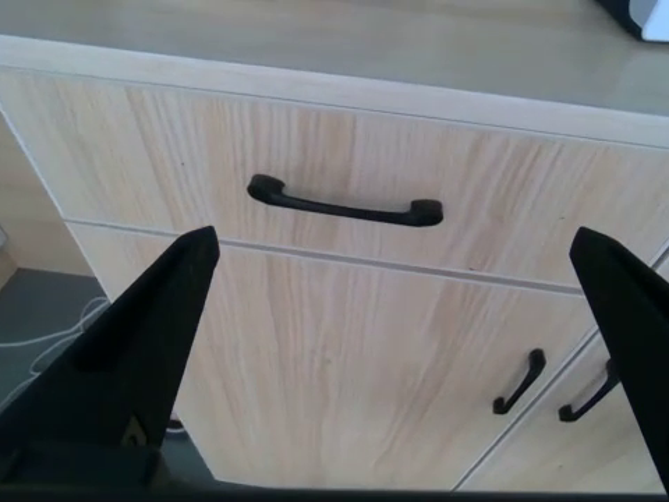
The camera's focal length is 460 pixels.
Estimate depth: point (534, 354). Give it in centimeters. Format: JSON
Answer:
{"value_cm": 39.7}
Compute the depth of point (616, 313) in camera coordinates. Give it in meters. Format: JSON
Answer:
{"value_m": 0.105}
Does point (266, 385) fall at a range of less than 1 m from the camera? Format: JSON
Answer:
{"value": true}
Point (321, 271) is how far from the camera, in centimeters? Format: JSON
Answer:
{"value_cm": 35.5}
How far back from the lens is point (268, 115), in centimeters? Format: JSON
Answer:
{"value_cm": 25.5}
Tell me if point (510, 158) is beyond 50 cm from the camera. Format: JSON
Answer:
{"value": false}
